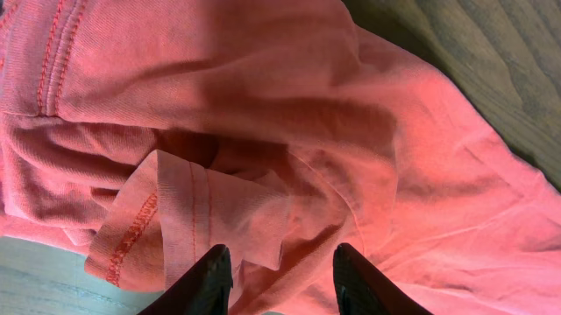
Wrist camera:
### How far is the cloth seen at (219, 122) from the fingertips, broken down into sideways, up-down and forward-back? I need it in centimeters.
left by 3.2, then up by 2.4, then forward by 7.0

